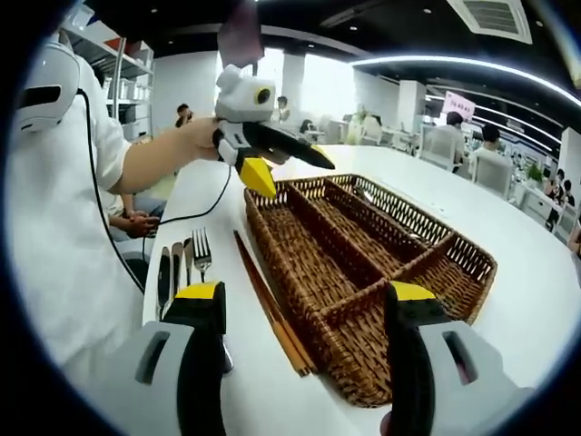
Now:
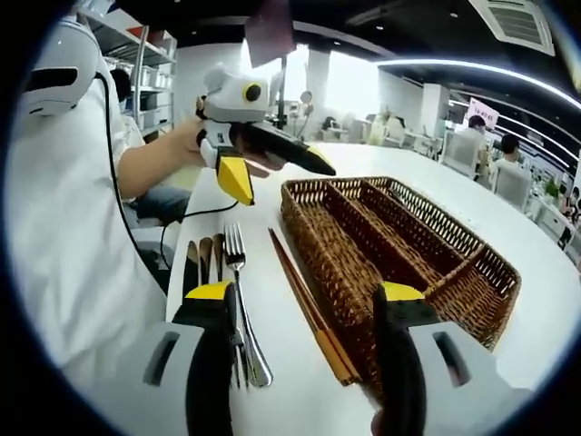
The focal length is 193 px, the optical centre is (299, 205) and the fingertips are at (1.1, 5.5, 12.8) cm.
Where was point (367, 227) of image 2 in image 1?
[324, 223]
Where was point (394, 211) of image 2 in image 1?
[356, 206]
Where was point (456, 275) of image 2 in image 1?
[417, 265]
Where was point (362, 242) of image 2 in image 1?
[321, 237]
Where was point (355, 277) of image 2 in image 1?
[313, 272]
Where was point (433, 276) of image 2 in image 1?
[397, 267]
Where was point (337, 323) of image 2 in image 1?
[292, 315]
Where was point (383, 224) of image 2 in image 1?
[346, 220]
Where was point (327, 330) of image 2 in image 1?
[283, 321]
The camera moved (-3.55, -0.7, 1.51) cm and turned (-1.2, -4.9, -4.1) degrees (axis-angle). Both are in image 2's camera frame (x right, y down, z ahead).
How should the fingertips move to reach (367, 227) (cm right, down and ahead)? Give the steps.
In image 1: (324, 223)
Lens distortion: too large to triangulate
Depth by eye ~ 24.3 cm
Right of the camera ~ 8.9 cm
Down from the camera ~ 3.0 cm
Offset = (right, down, depth) - fingertips = (8.9, 3.0, 24.3) - (1.1, 5.5, 12.8) = (7.8, -2.5, 11.5) cm
If I closed now, would that point be between the fingertips? no
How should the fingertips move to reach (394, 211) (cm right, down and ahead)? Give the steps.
In image 1: (356, 206)
Lens distortion: too large to triangulate
Depth by eye ~ 29.4 cm
Right of the camera ~ 15.7 cm
Down from the camera ~ 1.0 cm
Offset = (right, down, depth) - fingertips = (15.7, 1.0, 29.4) - (1.1, 5.5, 12.8) = (14.6, -4.5, 16.6) cm
If I closed now, would that point be between the fingertips? no
